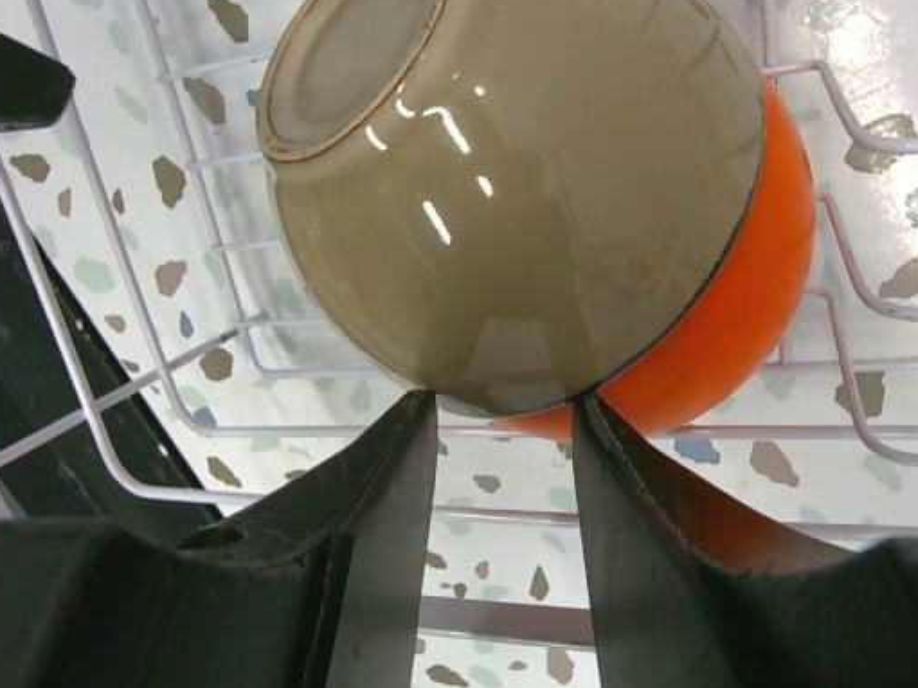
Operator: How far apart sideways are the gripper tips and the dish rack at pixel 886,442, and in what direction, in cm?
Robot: Right 12.4 cm.
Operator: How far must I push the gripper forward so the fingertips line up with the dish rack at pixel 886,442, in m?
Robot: 0.034 m.
